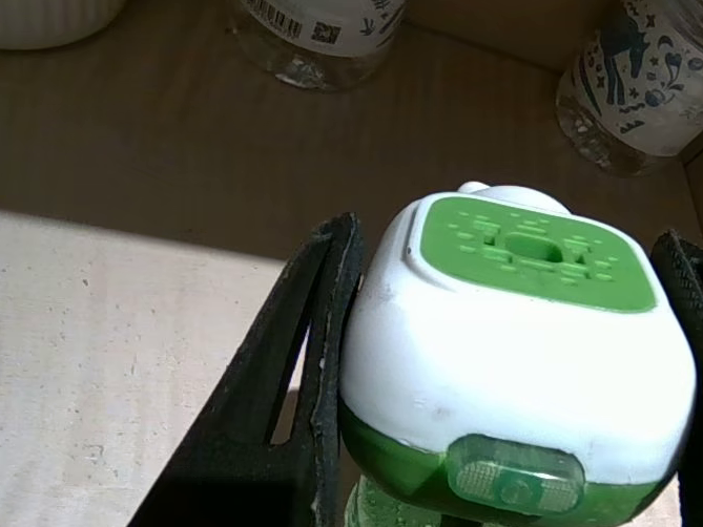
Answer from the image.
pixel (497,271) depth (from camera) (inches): 3.3
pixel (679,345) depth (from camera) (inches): 3.1
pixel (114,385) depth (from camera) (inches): 8.1
